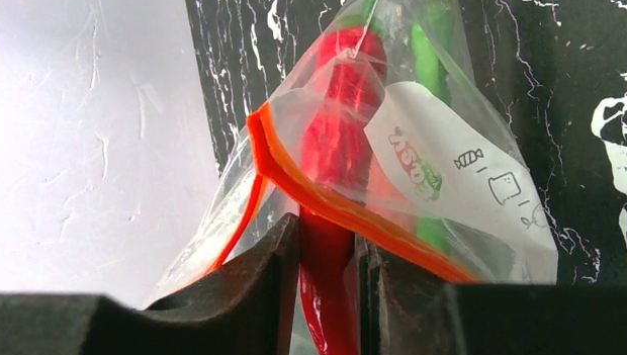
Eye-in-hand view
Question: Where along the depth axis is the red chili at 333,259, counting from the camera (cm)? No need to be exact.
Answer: Roughly 14 centimeters from the viewpoint.

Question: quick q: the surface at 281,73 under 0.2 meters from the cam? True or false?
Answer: False

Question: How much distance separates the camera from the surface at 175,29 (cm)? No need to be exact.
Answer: That's 69 centimeters.

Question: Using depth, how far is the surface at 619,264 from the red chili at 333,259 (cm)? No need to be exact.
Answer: My estimate is 16 centimeters.

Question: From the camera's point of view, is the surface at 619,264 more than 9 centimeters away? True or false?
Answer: True

